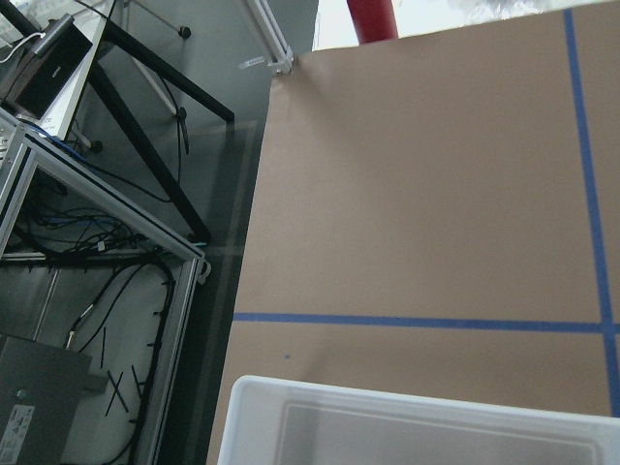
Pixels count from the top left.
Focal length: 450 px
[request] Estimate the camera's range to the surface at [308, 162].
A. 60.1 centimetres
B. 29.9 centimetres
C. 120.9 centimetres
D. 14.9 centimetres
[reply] A
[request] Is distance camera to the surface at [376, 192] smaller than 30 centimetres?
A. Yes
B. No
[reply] B
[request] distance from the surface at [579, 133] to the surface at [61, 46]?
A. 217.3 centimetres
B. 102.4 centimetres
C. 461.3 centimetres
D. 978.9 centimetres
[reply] B
